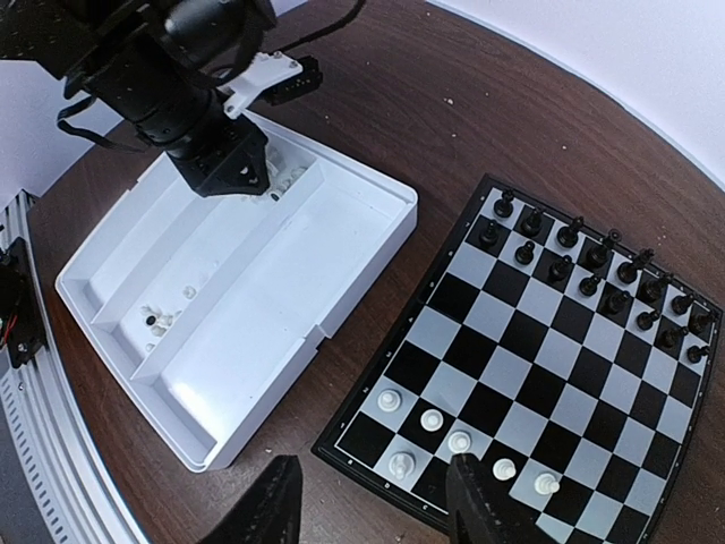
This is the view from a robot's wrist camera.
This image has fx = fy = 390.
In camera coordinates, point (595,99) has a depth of 395 millimetres.
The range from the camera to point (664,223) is 317 millimetres.
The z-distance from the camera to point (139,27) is 160 millimetres.
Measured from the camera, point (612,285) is 283 millimetres away.
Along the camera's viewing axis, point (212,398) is 295 millimetres out.
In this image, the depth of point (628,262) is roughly 282 millimetres.
